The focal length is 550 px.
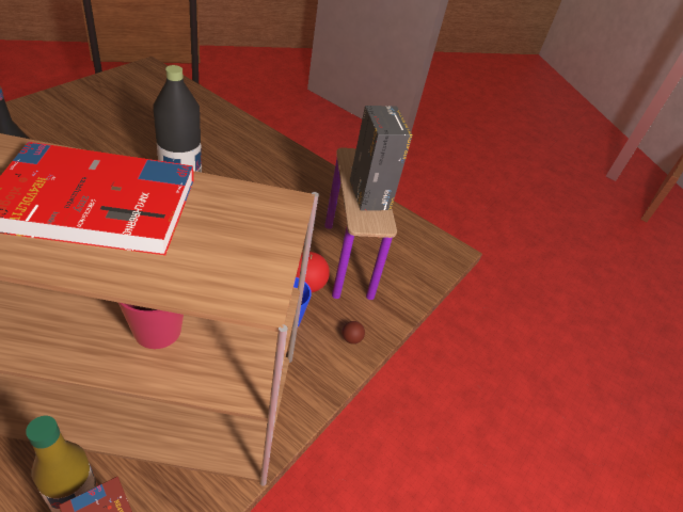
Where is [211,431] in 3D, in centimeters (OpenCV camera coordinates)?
(-20.2, 27.4, 85.0)

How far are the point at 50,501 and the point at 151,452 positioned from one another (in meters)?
0.167

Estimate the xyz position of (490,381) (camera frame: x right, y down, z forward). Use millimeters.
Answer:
(561, 473, 2057)

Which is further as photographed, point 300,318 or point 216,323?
point 300,318

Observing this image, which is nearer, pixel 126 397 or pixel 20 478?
pixel 20 478

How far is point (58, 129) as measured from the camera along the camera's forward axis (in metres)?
1.338

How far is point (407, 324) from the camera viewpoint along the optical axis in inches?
42.22

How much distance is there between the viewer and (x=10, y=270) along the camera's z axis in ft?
1.796

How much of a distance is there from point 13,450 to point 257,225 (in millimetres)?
513

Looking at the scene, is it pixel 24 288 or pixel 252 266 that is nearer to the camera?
pixel 252 266

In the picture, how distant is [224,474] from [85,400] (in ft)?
0.824

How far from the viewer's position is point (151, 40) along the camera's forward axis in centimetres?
217.3

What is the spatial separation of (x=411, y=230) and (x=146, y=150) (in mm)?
672

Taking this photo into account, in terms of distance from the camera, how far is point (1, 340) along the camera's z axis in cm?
69.8

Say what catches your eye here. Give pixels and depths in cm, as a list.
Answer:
- book (93,197): 60.4 cm
- box (379,157): 90.7 cm
- ball (353,332): 99.0 cm
- bottle (58,464): 62.2 cm

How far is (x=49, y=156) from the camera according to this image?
64.2 cm

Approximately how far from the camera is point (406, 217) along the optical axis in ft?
4.290

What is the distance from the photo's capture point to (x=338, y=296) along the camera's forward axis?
1.087 meters
